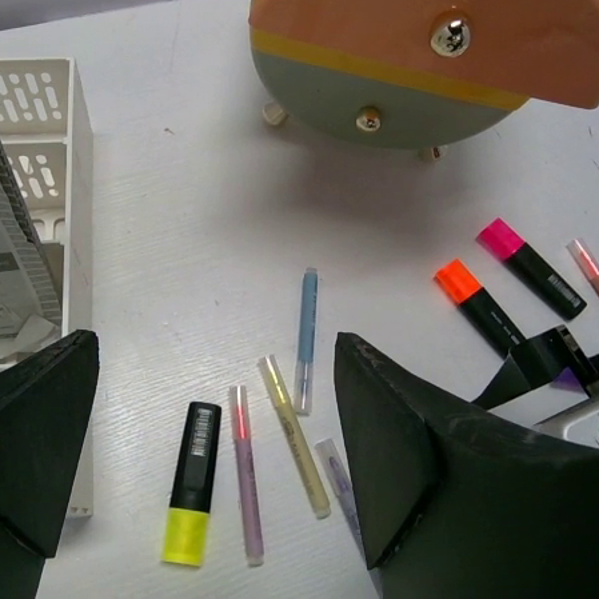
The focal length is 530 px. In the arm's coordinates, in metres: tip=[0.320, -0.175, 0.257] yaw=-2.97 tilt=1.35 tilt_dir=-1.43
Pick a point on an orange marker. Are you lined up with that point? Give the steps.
Orange marker: pixel (458, 282)
Spot straight below the gripper: (184, 461)
Gap right in the picture: about 0.222 m
Gap up in the picture: about 0.146 m
Picture right, in the arm's axes = (cos(yaw), sin(yaw)) = (cos(-2.97), sin(-2.97)) = (-0.985, -0.171)
Picture up, in the arm's axes = (-sin(yaw), cos(yaw)) = (0.171, -0.985)
Move = gap right * picture right + gap up * picture up = 0.222 * (-0.985, -0.171) + 0.146 * (0.171, -0.985) = (-0.194, -0.182) m
Target = tip + move = (0.320, -0.175) + (-0.194, -0.182) = (0.126, -0.357) m
Length of the move = sqrt((-0.194)^2 + (-0.182)^2) = 0.266 m
Lined up (within 0.02 m)? 0.266 >= 0.02, so no
